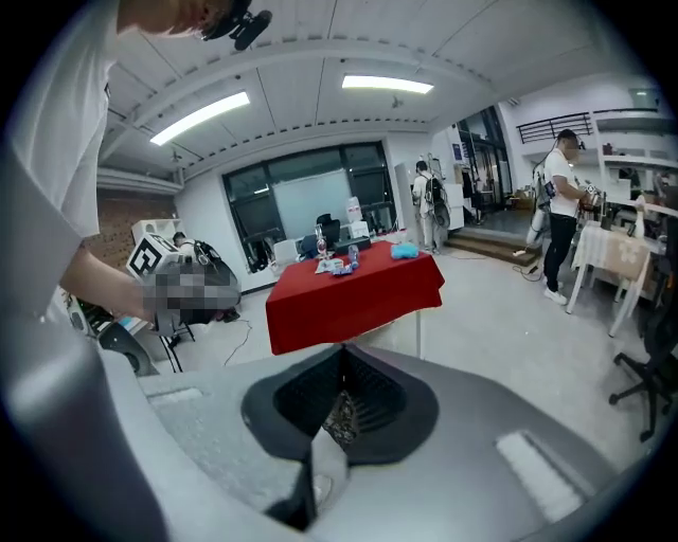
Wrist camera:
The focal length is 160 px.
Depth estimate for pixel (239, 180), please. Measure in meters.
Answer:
The camera is 2.896 m from pixel (239, 180).
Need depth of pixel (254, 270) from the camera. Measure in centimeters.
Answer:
Maybe 330.9 cm.
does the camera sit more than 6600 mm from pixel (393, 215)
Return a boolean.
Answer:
false
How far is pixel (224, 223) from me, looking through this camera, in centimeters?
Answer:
Pixel (224, 223) sits about 279.3 cm away.
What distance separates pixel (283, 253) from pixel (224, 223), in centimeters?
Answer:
142.1 cm
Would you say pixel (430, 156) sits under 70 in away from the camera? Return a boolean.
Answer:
false
